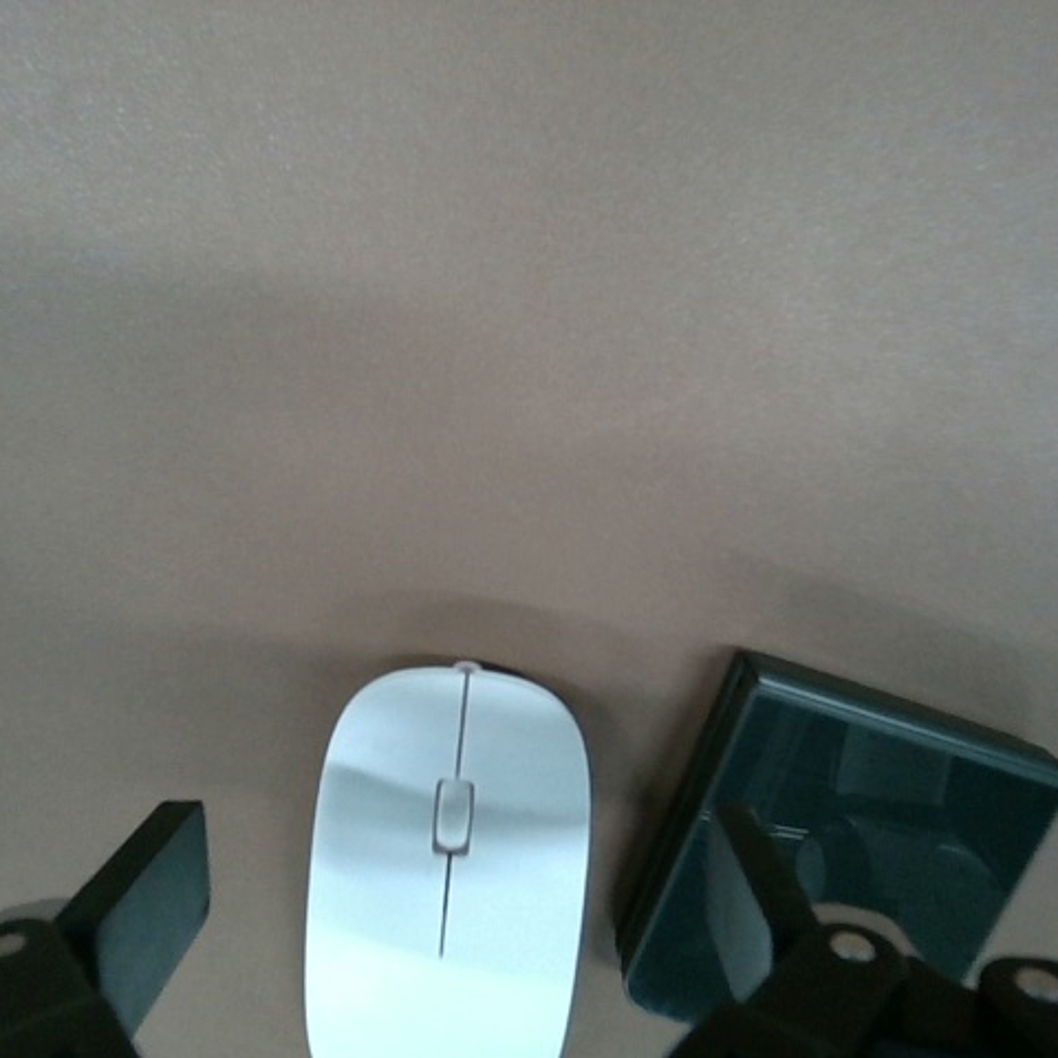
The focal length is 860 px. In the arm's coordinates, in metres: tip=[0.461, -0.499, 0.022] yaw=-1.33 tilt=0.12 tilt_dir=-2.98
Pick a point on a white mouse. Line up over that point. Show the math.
White mouse: pixel (452, 882)
Going straight down, the gripper lands at: (458, 857)
Offset right in the picture ≈ -0.001 m
Offset up in the picture ≈ -0.005 m
Picture right, in the arm's axes = (cos(yaw), sin(yaw)) = (cos(-1.33), sin(-1.33)) = (0.238, -0.971)
Picture up, in the arm's axes = (-sin(yaw), cos(yaw)) = (0.971, 0.238)
Move = offset right * picture right + offset up * picture up = -0.001 * (0.238, -0.971) + (-0.005) * (0.971, 0.238) = (-0.005, 0.000) m
Target = tip + move = (0.461, -0.499) + (-0.005, 0.000) = (0.456, -0.499) m
Length of the move = sqrt((-0.005)^2 + 0.000^2) = 0.005 m
Lined up before moving (within 0.02 m)? 0.005 < 0.02, so yes
